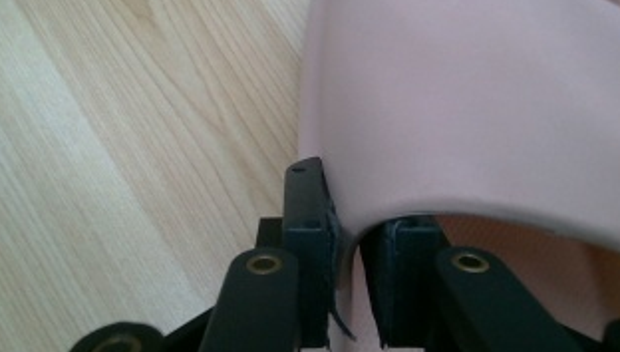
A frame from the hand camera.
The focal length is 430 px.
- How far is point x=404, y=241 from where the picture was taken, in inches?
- It's about 2.9 inches away.
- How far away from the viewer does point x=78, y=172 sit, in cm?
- Around 15.3 centimetres.
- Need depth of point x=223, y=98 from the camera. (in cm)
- It's 15.6 centimetres away.
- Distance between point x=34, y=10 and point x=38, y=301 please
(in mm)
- It's about 108 millimetres.
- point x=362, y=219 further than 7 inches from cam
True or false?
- False
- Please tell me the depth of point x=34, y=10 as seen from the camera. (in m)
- Somewhere near 0.162 metres.
